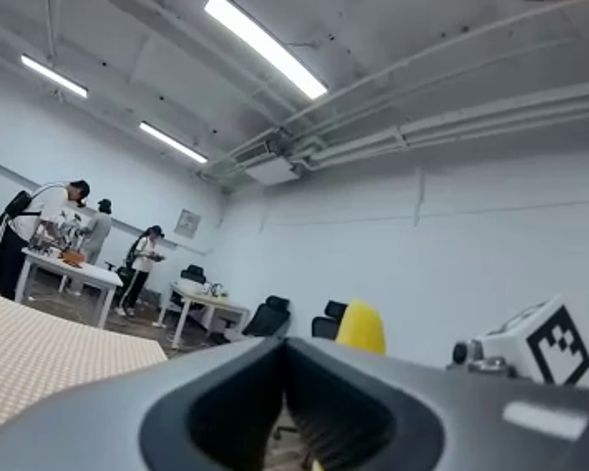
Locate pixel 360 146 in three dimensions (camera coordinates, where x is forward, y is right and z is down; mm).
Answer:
(2658, 754, -984)

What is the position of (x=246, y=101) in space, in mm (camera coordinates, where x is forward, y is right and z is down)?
(2897, -605, -1716)

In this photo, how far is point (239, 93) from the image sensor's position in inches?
108.90

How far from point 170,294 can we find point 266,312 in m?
2.078

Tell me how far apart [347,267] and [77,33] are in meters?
4.766

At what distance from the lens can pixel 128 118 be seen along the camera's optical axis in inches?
144.05

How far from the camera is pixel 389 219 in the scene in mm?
2559

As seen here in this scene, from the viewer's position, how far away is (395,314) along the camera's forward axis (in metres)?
2.175

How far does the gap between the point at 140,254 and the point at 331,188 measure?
3106mm

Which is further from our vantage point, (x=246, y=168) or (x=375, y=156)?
(x=246, y=168)

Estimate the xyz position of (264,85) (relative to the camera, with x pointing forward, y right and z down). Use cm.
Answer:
(264.8, -33.8, -178.7)

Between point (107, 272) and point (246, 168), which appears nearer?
point (107, 272)

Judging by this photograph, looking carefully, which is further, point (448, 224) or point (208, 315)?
point (208, 315)

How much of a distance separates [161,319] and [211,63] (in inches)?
141.99

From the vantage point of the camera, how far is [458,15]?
5.072ft

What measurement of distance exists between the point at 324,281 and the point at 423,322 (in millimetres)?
1171

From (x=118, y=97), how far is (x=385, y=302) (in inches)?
182.80

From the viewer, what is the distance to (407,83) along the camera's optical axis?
2349 mm

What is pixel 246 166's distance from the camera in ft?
12.088

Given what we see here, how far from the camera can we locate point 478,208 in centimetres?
195.1

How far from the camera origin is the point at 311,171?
3748 mm
